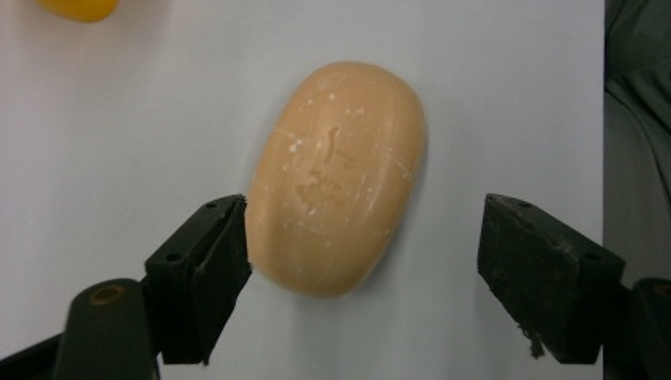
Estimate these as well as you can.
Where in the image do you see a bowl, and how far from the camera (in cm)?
I can't answer that: there isn't a bowl in the photo.

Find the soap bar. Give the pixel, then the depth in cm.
(337, 174), 12 cm

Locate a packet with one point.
I can't spot any packet.

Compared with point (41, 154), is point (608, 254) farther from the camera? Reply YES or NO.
NO

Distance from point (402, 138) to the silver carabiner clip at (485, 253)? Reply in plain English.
I don't see a silver carabiner clip.

